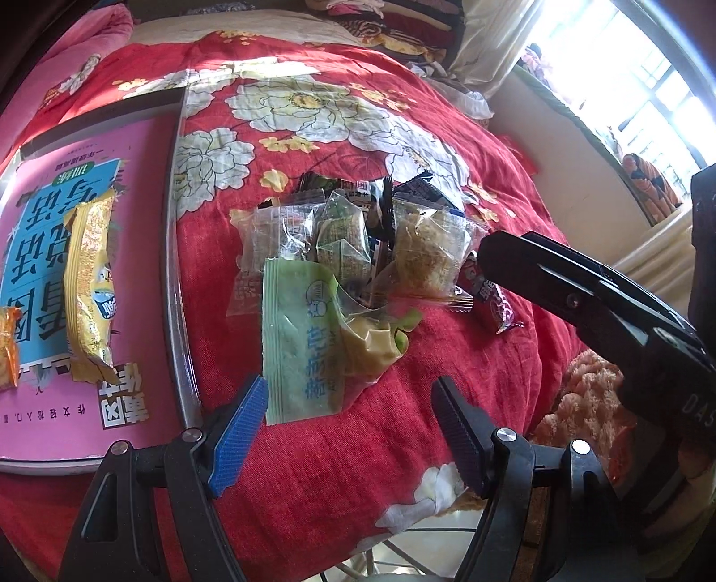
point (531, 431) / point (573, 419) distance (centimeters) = 4.1
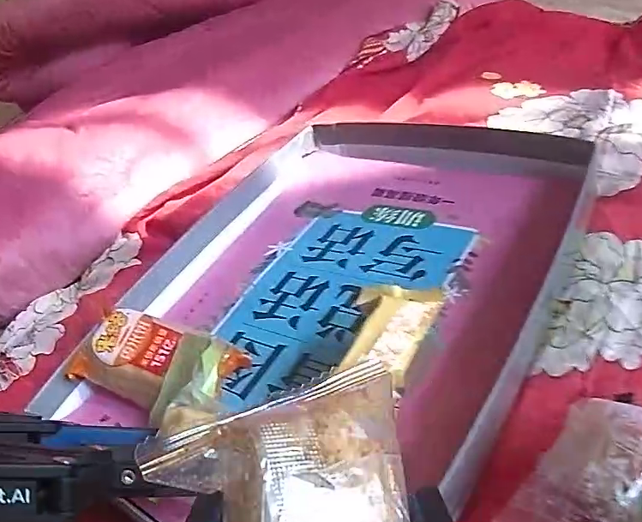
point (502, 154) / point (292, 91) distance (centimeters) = 27.2
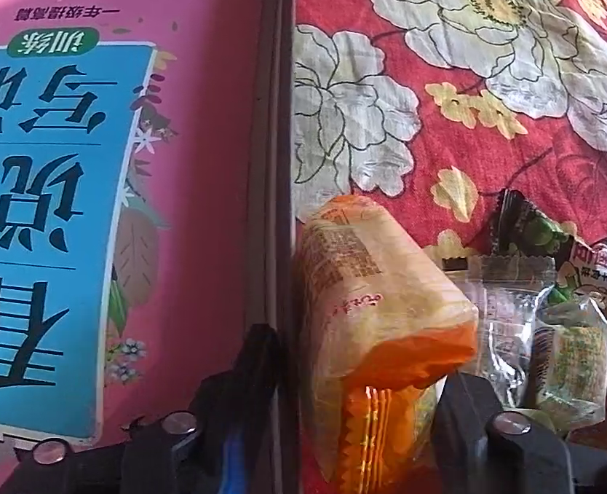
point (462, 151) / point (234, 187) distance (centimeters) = 9.6
